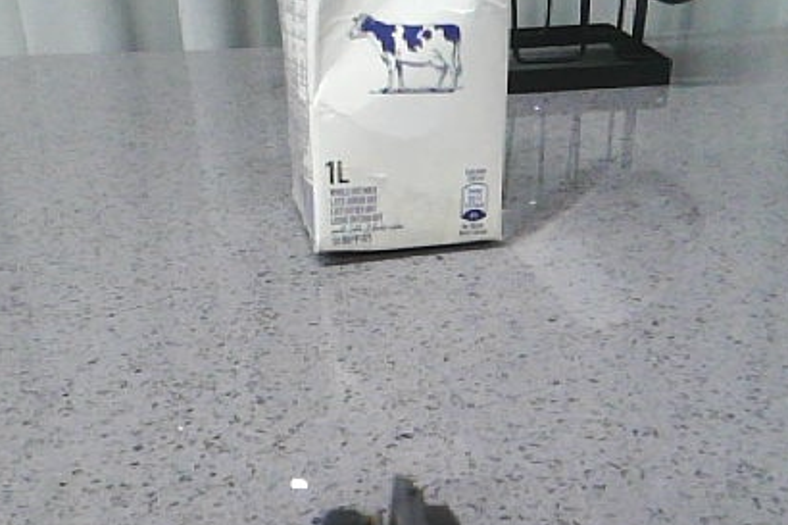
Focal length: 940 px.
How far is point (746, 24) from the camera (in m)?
0.750
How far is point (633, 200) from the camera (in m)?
0.408
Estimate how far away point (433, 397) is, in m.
0.273
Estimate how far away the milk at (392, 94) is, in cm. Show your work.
True size: about 7.9 cm
Edge pixels: (289, 94), (506, 94)
Apparent size = 506 - 289 = 217 px
Distance from the camera = focal length * true size / apparent size = 940 * 7.9 / 217 = 34.2 cm
